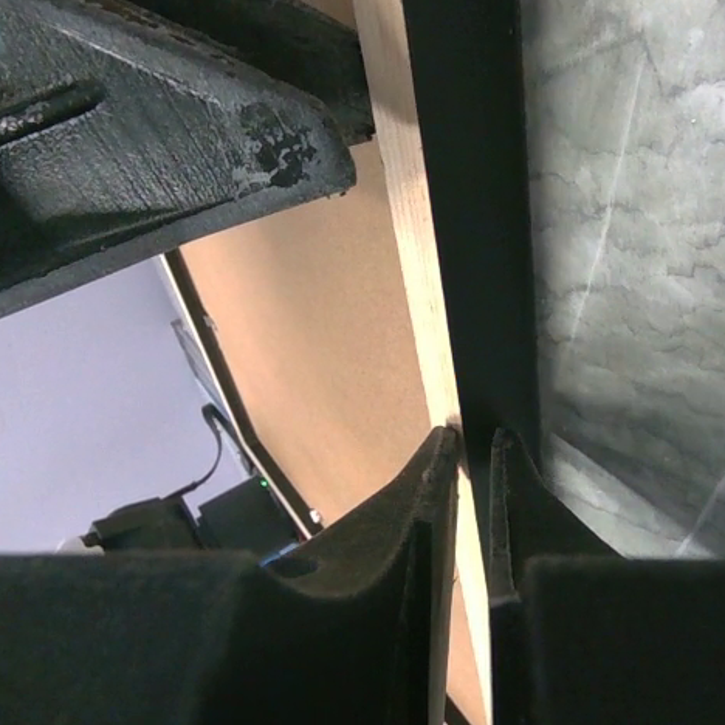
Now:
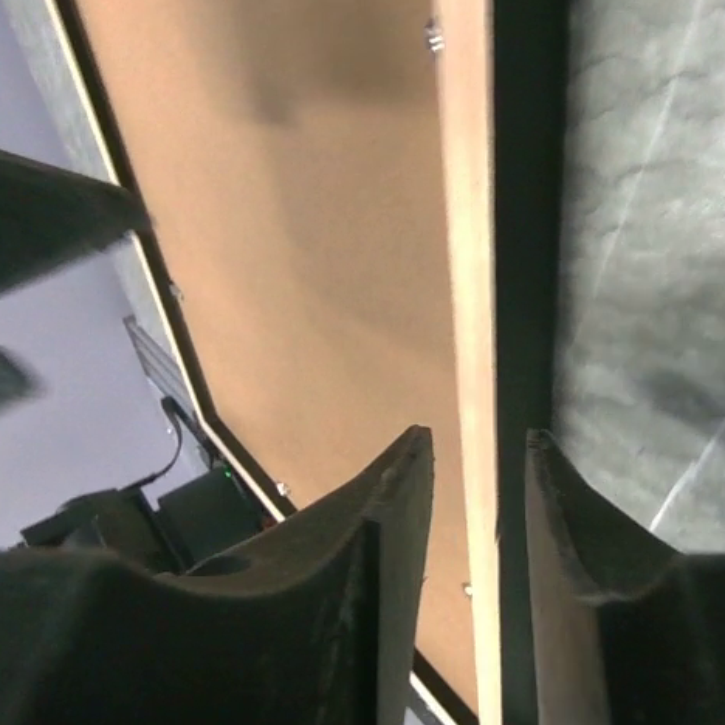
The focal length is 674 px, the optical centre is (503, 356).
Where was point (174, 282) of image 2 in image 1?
[207, 314]
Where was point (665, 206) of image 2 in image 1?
[612, 328]
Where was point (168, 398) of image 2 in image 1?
[209, 406]
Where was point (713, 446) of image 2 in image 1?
hidden
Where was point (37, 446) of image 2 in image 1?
[95, 446]
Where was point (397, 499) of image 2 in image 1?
on the gripper
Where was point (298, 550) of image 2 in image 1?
on the gripper
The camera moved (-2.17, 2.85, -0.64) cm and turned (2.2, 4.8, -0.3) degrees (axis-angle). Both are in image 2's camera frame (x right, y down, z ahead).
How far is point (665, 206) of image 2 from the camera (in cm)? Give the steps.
Same point in image 1: (612, 328)
Lens distortion: small
Without the rotation = (612, 328) rotated by (-2.2, -4.8, 0.3) degrees = (555, 354)
Disparity in y = 354 − 206 = 148 px
Pixels from centre = 354 − 356 = -2 px
Depth = (focal length × move down − pixels from centre × move ahead) / disparity = (674 × 2.85 − (-2) × (-0.64)) / 148 = (1920.9 − 1.28) / 148 = 1919.62 / 148 = 13.0 cm
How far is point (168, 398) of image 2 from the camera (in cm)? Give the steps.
Same point in image 1: (209, 406)
Lens distortion: small
Without the rotation = (209, 406) rotated by (-2.2, -4.8, 0.3) degrees = (137, 433)
Disparity in y = 433 − 398 = 35 px
Pixels from centre = 433 − 356 = 77 px
Depth = (focal length × move down − pixels from centre × move ahead) / disparity = (674 × 2.85 − 77 × (-0.64)) / 35 = (1920.9 − (-49.28)) / 35 = 1970.18 / 35 = 56.3 cm
